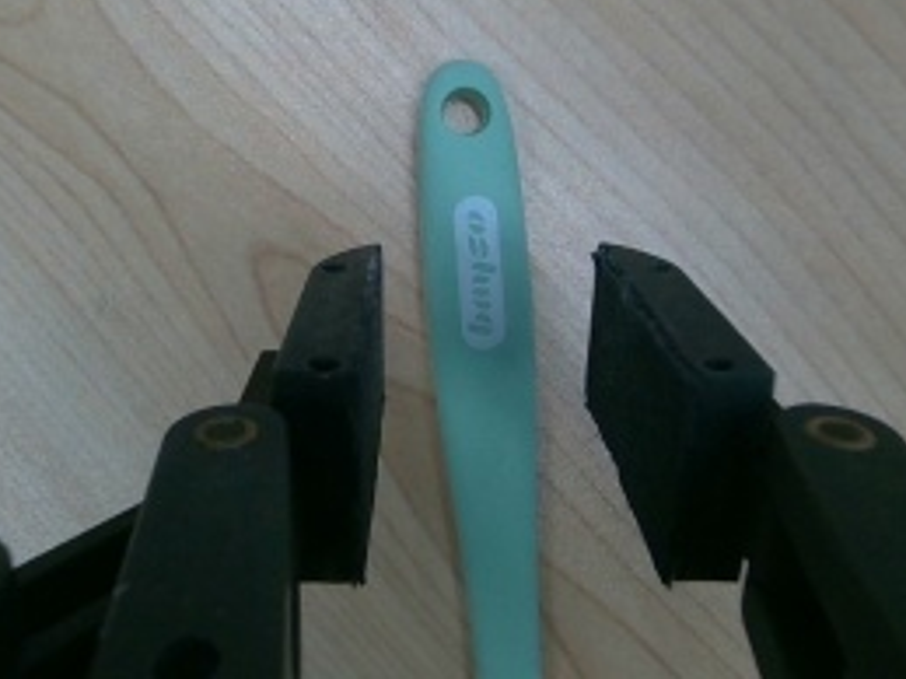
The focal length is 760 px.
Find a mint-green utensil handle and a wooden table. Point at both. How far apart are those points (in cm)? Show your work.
Mint-green utensil handle: pixel (466, 190), depth ≈ 12.5 cm
Wooden table: pixel (36, 103), depth ≈ 12.7 cm
Difference across the image ≈ 7.3 cm
Depth difference = 12.7 - 12.5 = 0.2 cm
Distance = √(difference across the image² + depth difference²) = √(7.3² + 0.2²) = 7.3 cm
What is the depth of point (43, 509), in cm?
12.9
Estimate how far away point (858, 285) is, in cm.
13.6
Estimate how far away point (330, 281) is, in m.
0.091
